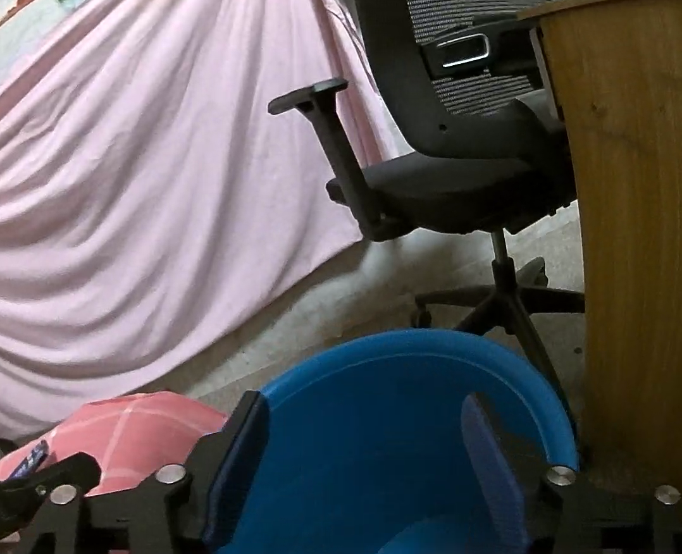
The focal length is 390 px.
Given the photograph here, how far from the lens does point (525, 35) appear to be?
40.0cm

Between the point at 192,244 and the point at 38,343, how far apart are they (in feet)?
1.904

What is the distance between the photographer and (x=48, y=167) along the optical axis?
30.56 inches

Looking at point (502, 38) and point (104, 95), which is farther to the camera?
point (104, 95)

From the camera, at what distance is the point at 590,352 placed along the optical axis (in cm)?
51.1

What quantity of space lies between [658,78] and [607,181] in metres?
0.151

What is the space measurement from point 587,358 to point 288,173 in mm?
809

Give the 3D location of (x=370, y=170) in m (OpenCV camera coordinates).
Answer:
(0.046, -0.170, 0.602)

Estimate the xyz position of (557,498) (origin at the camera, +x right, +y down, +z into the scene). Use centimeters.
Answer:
(4.3, 4.4, 6.0)

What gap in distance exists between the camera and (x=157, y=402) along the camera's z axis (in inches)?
13.20

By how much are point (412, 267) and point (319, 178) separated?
395 mm

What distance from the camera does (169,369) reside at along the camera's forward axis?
1.030 metres

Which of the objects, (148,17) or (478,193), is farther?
(148,17)

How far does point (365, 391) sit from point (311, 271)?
790 millimetres

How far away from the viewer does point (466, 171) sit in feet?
1.671

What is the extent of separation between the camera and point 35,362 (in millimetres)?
877

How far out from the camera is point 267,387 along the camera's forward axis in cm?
30.8

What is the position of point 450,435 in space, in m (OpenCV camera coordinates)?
(0.089, 0.129, 0.291)

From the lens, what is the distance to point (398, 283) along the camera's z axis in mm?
1182

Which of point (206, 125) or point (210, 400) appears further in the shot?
point (210, 400)

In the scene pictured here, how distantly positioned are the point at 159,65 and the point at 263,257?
0.592m

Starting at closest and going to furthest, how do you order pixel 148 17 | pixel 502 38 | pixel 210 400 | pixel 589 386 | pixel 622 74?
pixel 622 74 → pixel 502 38 → pixel 589 386 → pixel 148 17 → pixel 210 400

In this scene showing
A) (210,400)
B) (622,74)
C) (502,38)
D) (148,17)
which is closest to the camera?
(622,74)
